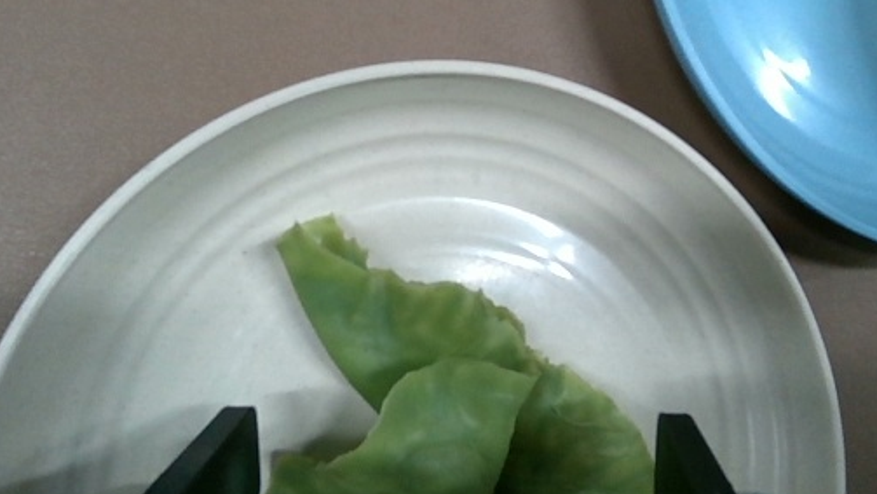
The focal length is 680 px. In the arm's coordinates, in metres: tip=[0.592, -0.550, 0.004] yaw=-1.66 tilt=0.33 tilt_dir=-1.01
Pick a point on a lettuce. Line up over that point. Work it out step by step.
Lettuce: pixel (443, 444)
Going straight down, the gripper lands at: (458, 444)
Offset right in the picture ≈ -0.008 m
Offset up in the picture ≈ 0.005 m
Picture right, in the arm's axes = (cos(yaw), sin(yaw)) = (cos(-1.66), sin(-1.66)) = (-0.089, -0.996)
Picture up, in the arm's axes = (-sin(yaw), cos(yaw)) = (0.996, -0.089)
Move = offset right × picture right + offset up × picture up = -0.008 × (-0.089, -0.996) + 0.005 × (0.996, -0.089) = (0.006, 0.008) m
Target = tip + move = (0.592, -0.550) + (0.006, 0.008) = (0.598, -0.542) m
Length of the move = √(0.006² + 0.008²) = 0.010 m
Lined up to begin with (within 0.02 m)? 0.010 < 0.02, so yes
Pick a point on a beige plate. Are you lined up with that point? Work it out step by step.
Beige plate: pixel (164, 269)
Going straight down, the gripper lands at: (458, 444)
Offset right in the picture ≈ -0.065 m
Offset up in the picture ≈ 0.043 m
Picture right, in the arm's axes = (cos(yaw), sin(yaw)) = (cos(-1.66), sin(-1.66)) = (-0.089, -0.996)
Picture up, in the arm's axes = (-sin(yaw), cos(yaw)) = (0.996, -0.089)
Move = offset right × picture right + offset up × picture up = -0.065 × (-0.089, -0.996) + 0.043 × (0.996, -0.089) = (0.049, 0.061) m
Target = tip + move = (0.592, -0.550) + (0.049, 0.061) = (0.641, -0.489) m
Length of the move = √(0.049² + 0.061²) = 0.078 m
Lined up (within 0.02 m)? 0.078 ≥ 0.02, so no
